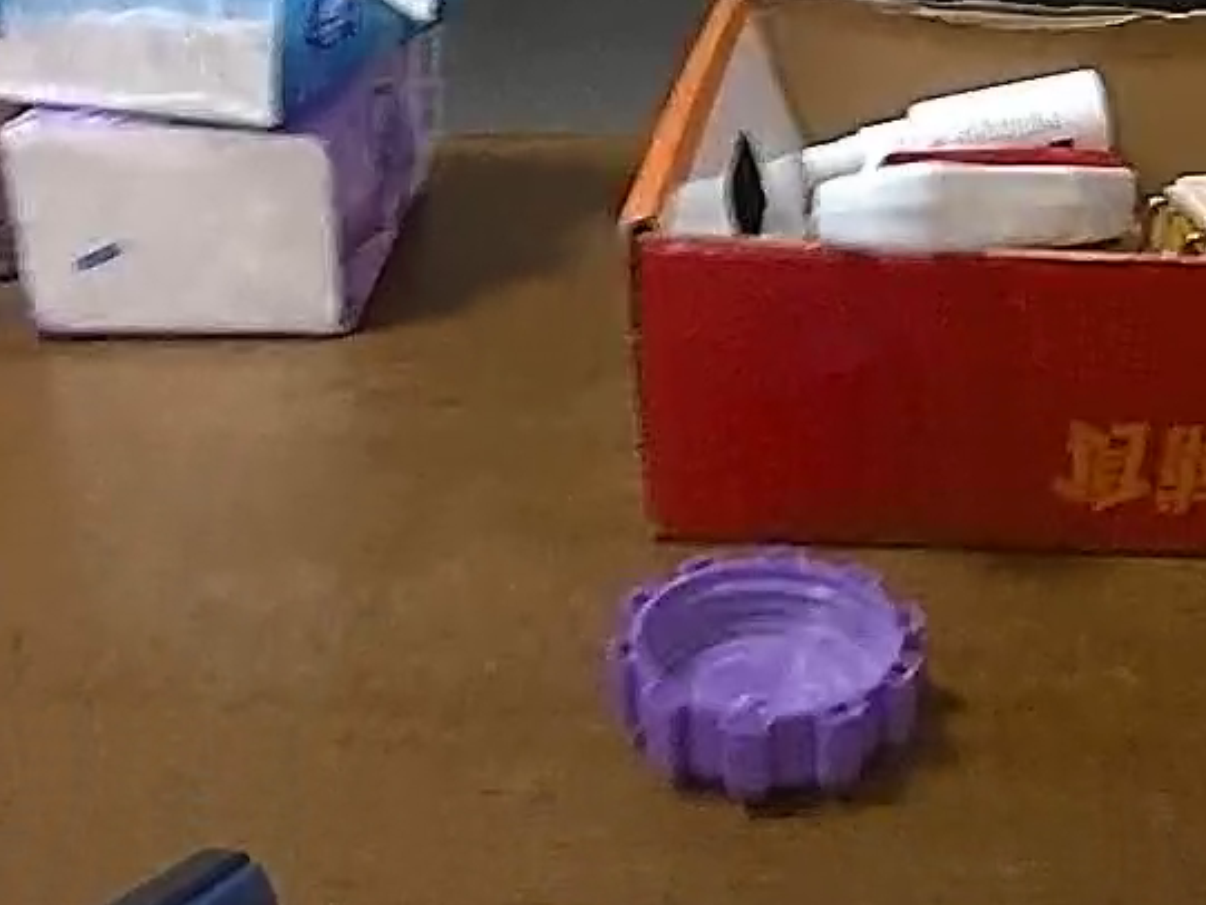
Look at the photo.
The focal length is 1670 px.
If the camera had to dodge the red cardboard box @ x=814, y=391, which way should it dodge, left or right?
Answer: left
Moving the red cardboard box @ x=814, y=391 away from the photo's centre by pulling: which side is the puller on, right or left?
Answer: right
